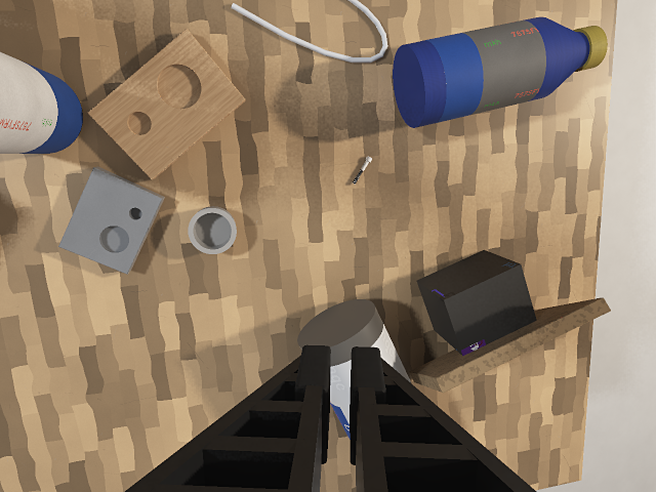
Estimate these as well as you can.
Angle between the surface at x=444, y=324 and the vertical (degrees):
0
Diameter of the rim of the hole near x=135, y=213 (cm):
0.9
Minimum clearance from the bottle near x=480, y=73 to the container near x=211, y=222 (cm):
14.6
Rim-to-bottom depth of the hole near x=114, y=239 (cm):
0.4
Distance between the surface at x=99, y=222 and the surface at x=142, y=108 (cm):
8.4
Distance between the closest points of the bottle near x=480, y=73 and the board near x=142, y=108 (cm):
11.2
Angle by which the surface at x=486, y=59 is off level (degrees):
10
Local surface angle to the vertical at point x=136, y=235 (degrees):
89
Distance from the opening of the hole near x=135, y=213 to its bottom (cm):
0.6
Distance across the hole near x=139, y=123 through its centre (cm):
1.5
